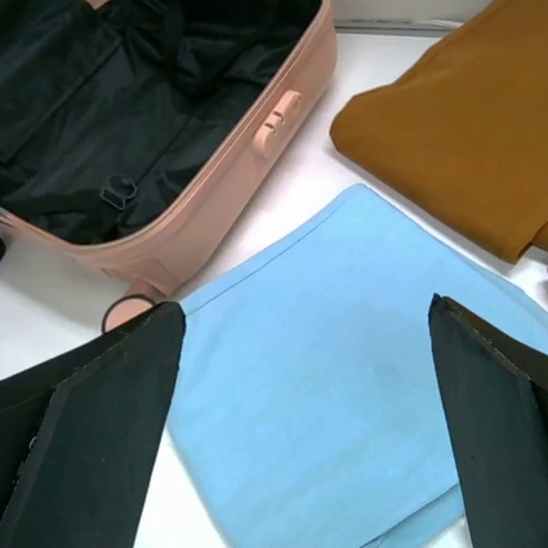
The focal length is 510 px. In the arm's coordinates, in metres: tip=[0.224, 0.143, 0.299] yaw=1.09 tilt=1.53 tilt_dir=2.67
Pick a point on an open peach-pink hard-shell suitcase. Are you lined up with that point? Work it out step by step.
Open peach-pink hard-shell suitcase: at (231, 208)
Spot straight below the gripper: (406, 488)
Offset right in the image ≈ -0.140 m
Offset up in the image ≈ 0.253 m
Image right, in the arm's axes = (cos(yaw), sin(yaw)) = (cos(1.09), sin(1.09)) = (0.462, 0.887)
Image up, in the arm's axes = (-sin(yaw), cos(yaw)) = (-0.887, 0.462)
Move = offset right · image right + offset up · image up = -0.140 · (0.462, 0.887) + 0.253 · (-0.887, 0.462) = (-0.289, -0.007) m
New position = tip + move = (0.224, 0.143) + (-0.289, -0.007) = (-0.065, 0.136) m
Distance to move = √((-0.289)² + (-0.007)²) = 0.289 m
Lined up (within 0.02 m)? 0.289 ≥ 0.02, so no
